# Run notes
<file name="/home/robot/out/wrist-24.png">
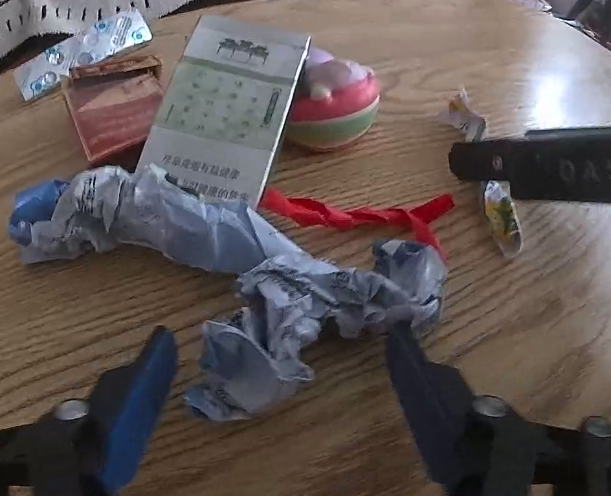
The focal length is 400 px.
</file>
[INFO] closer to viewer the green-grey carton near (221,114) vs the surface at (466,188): the green-grey carton near (221,114)
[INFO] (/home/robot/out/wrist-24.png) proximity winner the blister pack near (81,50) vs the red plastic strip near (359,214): the red plastic strip
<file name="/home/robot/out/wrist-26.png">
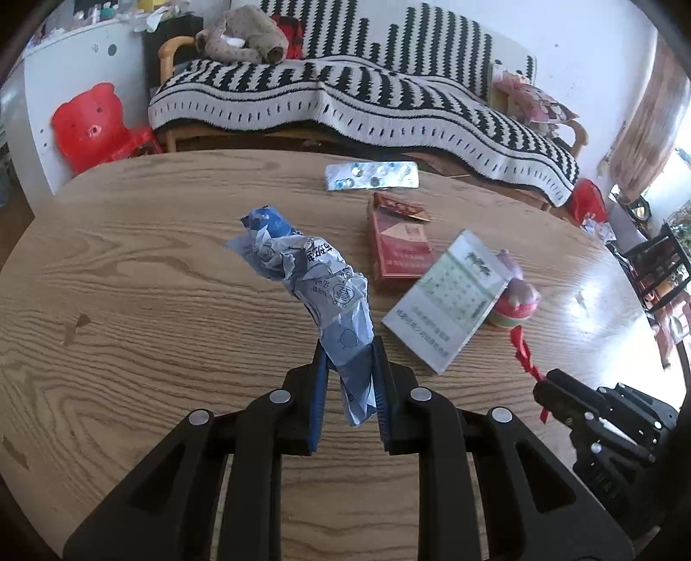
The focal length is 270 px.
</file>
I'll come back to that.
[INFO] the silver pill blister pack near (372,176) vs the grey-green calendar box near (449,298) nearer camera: the grey-green calendar box
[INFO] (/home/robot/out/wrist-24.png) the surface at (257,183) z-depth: 6.2 inches
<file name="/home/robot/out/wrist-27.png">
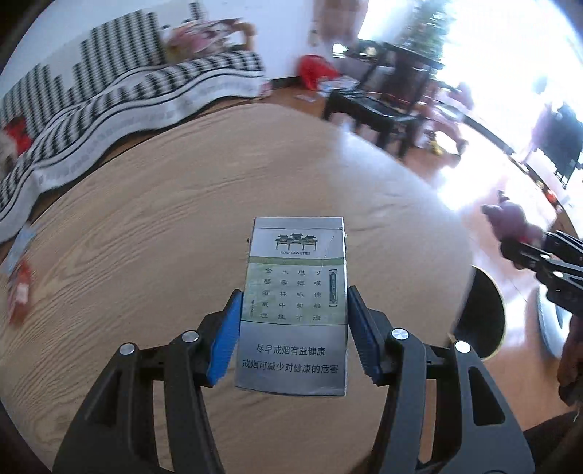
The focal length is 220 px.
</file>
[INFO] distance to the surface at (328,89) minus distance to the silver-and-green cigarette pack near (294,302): 64.0 inches
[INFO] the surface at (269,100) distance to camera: 60.2 inches
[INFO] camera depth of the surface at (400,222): 9.4 inches
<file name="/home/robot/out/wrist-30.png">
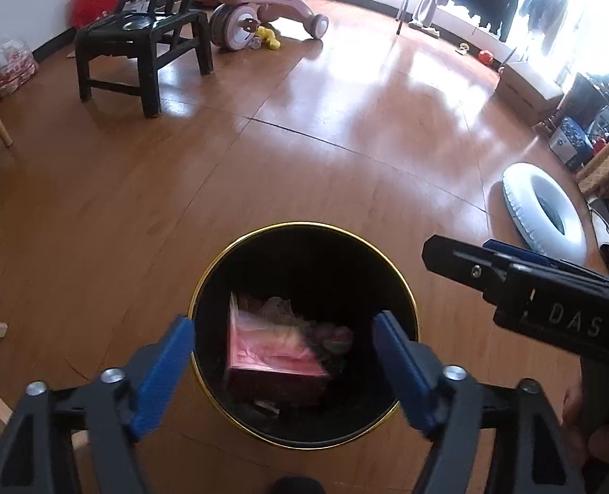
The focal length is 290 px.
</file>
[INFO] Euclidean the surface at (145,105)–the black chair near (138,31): 9.5 inches
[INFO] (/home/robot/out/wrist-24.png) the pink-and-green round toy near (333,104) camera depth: 6.8 inches
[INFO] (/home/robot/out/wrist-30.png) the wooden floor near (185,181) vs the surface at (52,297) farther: the wooden floor near (185,181)
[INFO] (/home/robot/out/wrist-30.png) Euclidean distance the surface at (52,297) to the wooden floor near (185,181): 16.6 inches
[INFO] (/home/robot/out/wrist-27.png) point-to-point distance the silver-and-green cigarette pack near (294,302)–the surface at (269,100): 70.9 inches
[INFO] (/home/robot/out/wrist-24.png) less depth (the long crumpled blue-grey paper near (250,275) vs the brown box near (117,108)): the long crumpled blue-grey paper
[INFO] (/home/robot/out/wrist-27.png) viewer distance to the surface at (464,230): 9.4 inches
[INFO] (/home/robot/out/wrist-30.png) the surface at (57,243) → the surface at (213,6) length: 73.1 inches
